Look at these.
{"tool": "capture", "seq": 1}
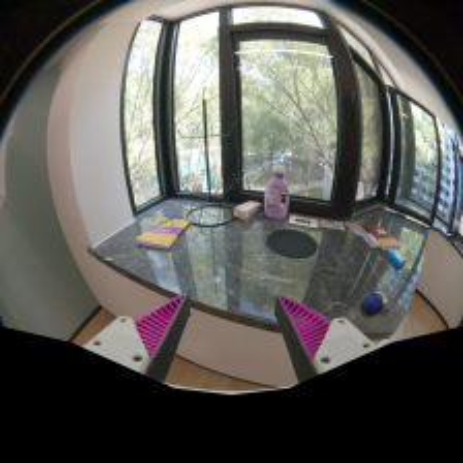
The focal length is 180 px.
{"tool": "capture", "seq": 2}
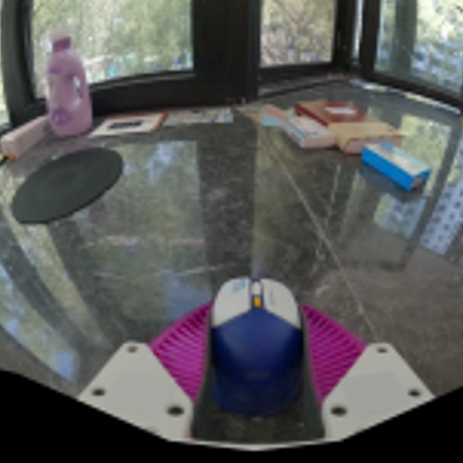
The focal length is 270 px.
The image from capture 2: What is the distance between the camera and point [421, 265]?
0.230 metres.
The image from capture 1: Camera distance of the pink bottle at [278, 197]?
0.869 metres.
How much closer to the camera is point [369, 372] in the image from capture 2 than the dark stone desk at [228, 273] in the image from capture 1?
0.493 metres.
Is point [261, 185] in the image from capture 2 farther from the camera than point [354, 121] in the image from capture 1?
No.
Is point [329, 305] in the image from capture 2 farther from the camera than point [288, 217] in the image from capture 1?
No.
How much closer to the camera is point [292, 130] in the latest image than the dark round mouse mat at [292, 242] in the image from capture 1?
0.269 metres.
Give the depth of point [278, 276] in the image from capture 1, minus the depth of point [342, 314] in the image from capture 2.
0.352 metres.
